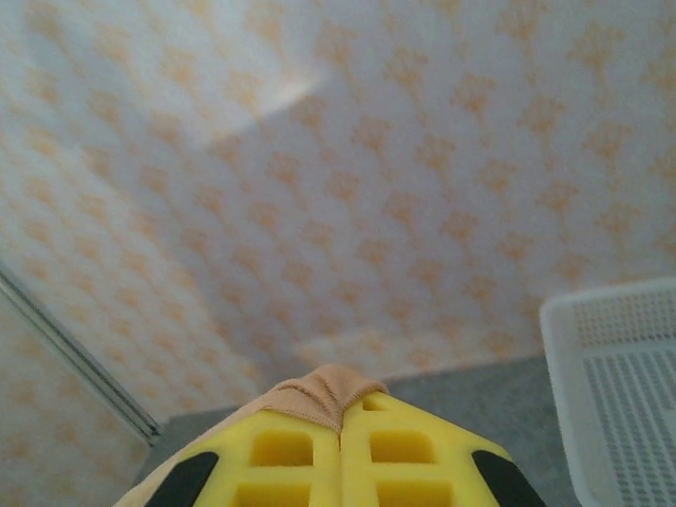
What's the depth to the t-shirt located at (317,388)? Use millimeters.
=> 85 mm.
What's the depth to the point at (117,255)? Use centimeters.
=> 75.9 cm.
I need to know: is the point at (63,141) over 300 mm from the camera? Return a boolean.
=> True
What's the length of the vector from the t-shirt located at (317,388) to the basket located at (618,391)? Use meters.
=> 0.683 m.
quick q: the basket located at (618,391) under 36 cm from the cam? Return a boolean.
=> False
